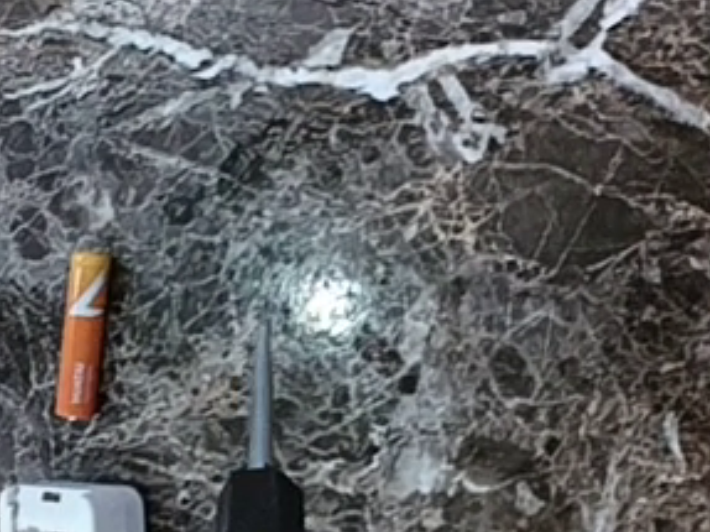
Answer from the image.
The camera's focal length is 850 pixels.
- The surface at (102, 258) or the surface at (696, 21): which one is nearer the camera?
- The surface at (696, 21) sits closer.
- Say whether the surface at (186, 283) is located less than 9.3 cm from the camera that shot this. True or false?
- false
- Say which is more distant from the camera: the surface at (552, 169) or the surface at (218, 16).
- Farther: the surface at (218, 16)
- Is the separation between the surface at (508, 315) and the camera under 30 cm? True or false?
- true
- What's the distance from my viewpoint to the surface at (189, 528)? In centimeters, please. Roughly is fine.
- Maybe 19 cm.
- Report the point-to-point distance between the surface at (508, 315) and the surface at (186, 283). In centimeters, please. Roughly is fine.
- 8 cm
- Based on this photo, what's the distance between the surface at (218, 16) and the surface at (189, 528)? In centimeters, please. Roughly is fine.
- Straight line: 13 cm.
